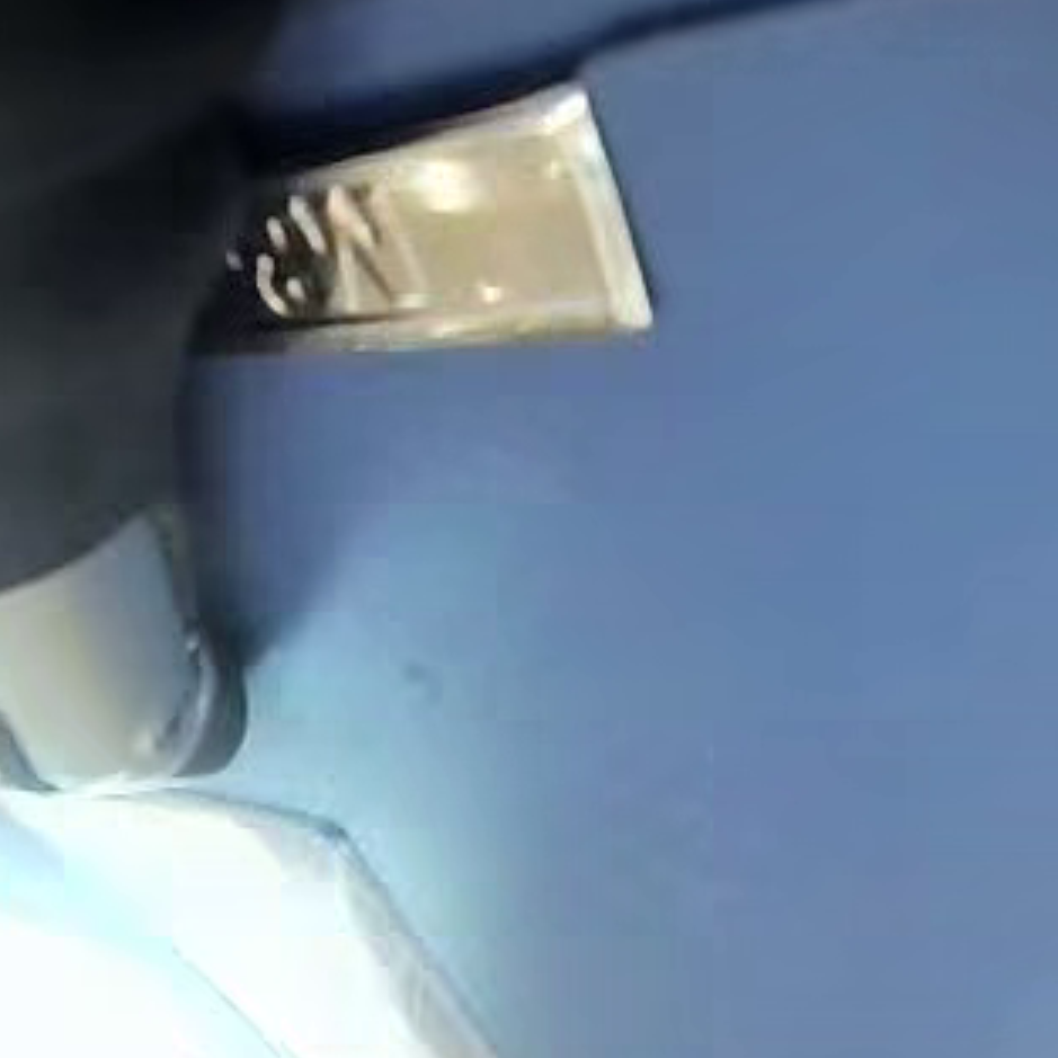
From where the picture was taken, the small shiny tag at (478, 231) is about 6cm away.
